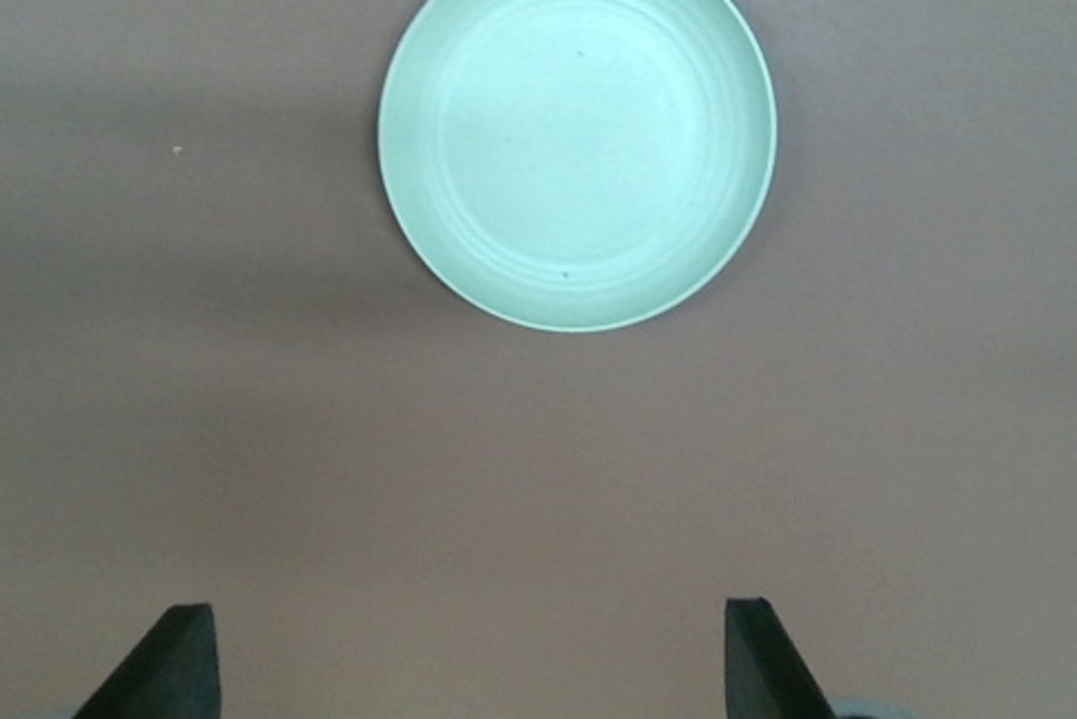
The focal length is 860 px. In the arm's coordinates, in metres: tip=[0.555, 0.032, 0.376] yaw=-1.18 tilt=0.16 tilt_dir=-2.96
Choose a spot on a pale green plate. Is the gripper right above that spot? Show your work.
Pale green plate: pixel (579, 105)
Going straight down, the gripper lands at: (524, 235)
Gap right in the image: about 0.033 m
Gap up in the image: about 0.076 m
Image right, in the arm's axes = (cos(yaw), sin(yaw)) = (cos(-1.18), sin(-1.18)) = (0.381, -0.925)
Image up, in the arm's axes = (-sin(yaw), cos(yaw)) = (0.925, 0.381)
Move = gap right * image right + gap up * image up = 0.033 * (0.381, -0.925) + 0.076 * (0.925, 0.381) = (0.083, -0.002) m
New position = tip + move = (0.555, 0.032) + (0.083, -0.002) = (0.638, 0.030) m
Distance to move = sqrt(0.083^2 + (-0.002)^2) = 0.083 m
Lined up (within 0.02 m)? 0.083 >= 0.02, so no
